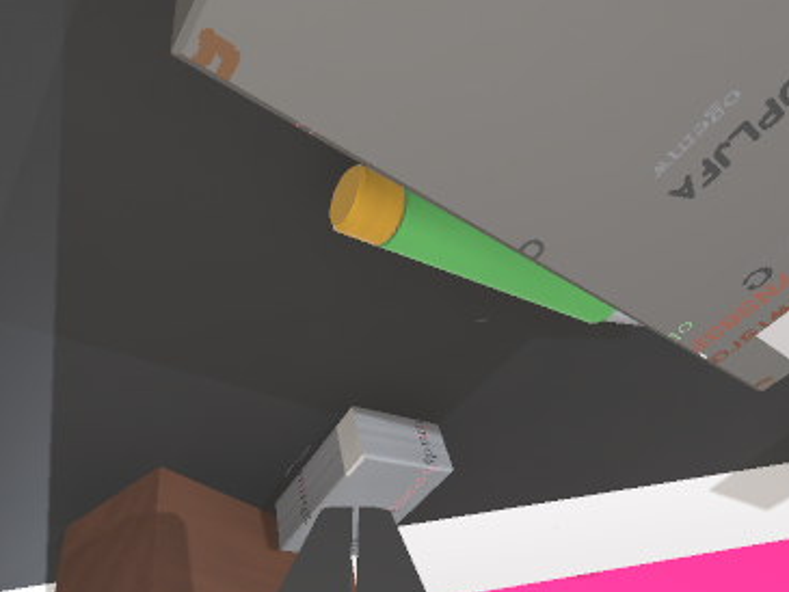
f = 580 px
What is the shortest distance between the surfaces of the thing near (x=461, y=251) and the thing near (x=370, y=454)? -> 2.4 inches
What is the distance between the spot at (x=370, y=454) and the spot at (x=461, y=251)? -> 2.8 inches
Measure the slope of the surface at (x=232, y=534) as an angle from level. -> 90 degrees
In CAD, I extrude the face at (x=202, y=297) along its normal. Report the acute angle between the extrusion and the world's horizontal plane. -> 90 degrees
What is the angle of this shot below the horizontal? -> 47 degrees
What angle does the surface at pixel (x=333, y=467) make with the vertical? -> 1 degree
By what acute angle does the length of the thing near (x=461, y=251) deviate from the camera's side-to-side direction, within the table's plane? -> 31 degrees
